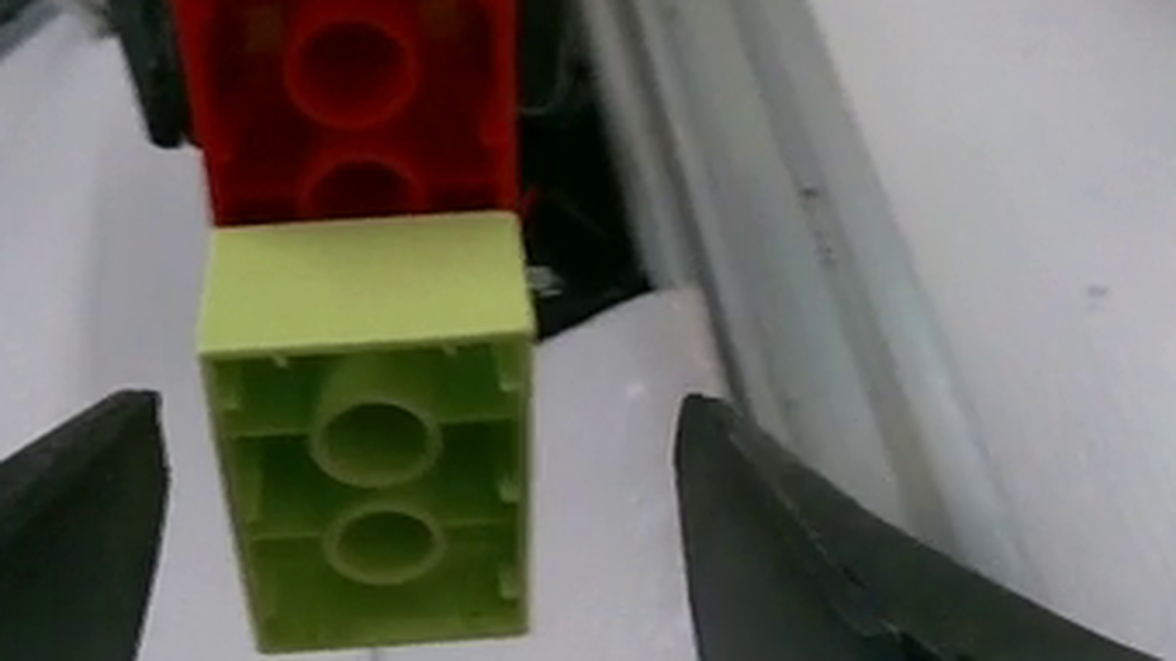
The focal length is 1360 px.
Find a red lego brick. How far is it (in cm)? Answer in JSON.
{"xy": [351, 36], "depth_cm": 13.5}
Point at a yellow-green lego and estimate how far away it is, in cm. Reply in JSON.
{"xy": [364, 344], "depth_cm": 12.9}
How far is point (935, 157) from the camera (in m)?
0.433
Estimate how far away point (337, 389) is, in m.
0.134
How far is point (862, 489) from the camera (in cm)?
40.0
